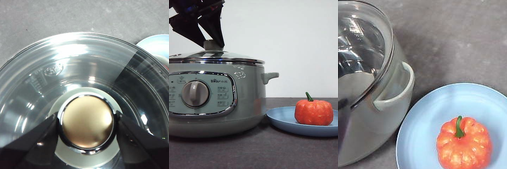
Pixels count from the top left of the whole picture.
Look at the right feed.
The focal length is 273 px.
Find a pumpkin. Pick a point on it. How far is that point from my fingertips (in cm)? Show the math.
Where the fingertips would meet: pixel (446, 106), depth ≈ 13.4 cm
Pumpkin: pixel (463, 146), depth ≈ 36.5 cm
Forward = object depth − fingertip depth = 36.5 − 13.4 = 23.1 cm
Right of the fingertips ≈ 2.2 cm
Down from the fingertips ≈ 9.9 cm
Distance = √(forward² + right² + down²) = √(23.1² + 2.2² + 9.9²) = 25.2 cm
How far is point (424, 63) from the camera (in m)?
0.535
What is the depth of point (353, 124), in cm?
35.0
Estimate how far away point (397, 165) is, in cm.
41.8
